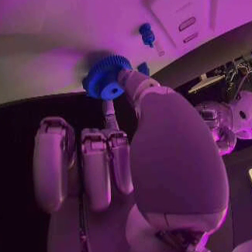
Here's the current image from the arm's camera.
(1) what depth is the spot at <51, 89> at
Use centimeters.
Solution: Around 13.2 cm
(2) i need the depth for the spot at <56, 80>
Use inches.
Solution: Around 4.7 in
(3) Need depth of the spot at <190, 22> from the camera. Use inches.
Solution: Around 3.3 in
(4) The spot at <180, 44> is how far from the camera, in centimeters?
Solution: Around 12.6 cm
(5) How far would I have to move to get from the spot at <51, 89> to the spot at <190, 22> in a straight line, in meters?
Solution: Around 0.202 m
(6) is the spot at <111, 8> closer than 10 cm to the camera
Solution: Yes
